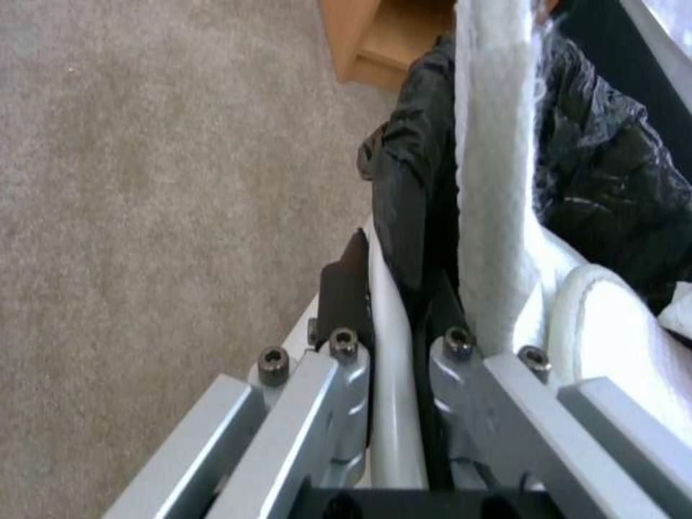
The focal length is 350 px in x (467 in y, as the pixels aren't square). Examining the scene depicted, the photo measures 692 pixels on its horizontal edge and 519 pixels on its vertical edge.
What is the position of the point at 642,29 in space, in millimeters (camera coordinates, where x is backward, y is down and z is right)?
(-609, -303, 524)

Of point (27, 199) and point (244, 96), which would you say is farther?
point (244, 96)

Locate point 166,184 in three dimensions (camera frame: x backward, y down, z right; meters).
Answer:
(-0.464, -0.075, -0.238)

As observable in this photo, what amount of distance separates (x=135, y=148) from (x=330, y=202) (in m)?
0.29

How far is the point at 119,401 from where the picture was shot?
35.8cm

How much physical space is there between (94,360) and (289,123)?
39.1cm

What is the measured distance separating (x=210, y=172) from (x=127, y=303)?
6.96 inches

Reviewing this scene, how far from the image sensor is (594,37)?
2.190ft

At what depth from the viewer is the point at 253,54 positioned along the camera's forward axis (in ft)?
2.05

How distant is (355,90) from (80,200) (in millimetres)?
505

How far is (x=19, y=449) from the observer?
0.31m

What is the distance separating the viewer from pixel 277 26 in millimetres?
682

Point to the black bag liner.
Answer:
(411, 194)

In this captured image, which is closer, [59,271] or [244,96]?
[59,271]

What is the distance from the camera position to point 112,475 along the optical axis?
0.34 metres

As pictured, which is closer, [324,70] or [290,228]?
[290,228]

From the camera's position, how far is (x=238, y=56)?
0.61 metres

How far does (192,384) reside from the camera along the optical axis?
0.40 metres
